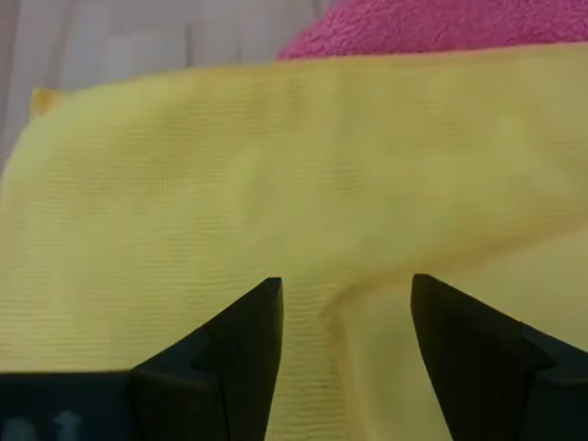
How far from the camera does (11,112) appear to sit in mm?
175

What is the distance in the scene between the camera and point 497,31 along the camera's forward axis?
15.2 centimetres

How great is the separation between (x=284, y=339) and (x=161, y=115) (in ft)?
0.310

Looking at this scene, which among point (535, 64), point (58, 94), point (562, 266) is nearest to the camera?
point (562, 266)

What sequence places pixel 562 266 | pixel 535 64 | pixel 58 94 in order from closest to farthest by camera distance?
pixel 562 266 → pixel 535 64 → pixel 58 94

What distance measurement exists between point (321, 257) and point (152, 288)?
0.059m

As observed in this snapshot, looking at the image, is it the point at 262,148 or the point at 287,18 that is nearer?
the point at 262,148

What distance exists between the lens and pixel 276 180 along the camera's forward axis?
14.4 centimetres

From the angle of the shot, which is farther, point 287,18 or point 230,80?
point 287,18

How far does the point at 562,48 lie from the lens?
0.483 feet

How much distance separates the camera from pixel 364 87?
0.490 feet

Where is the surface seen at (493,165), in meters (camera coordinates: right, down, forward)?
(0.071, -0.020, 0.140)

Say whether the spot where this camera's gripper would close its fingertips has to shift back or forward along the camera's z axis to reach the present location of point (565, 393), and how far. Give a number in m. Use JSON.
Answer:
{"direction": "back", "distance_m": 0.060}

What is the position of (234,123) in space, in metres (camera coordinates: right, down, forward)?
(-0.022, -0.037, 0.151)

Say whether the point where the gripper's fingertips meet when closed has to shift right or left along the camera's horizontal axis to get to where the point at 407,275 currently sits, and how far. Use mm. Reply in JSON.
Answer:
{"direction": "right", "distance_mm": 24}

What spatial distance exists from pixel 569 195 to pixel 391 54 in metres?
0.083

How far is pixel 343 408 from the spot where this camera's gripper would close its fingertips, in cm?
3.8

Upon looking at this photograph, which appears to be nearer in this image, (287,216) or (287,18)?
(287,216)

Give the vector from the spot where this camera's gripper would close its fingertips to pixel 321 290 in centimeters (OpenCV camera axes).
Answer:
(-0.5, 0.3, 2.2)

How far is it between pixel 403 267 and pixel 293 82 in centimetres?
8.0

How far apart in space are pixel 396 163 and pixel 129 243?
0.100 metres

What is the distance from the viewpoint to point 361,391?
119mm

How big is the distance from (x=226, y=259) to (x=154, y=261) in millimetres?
25

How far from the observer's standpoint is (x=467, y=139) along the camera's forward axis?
5.65 inches

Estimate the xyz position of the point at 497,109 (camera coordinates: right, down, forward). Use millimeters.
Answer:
(76, -41, 145)

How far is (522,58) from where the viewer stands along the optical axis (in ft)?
0.485

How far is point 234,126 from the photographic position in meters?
0.151
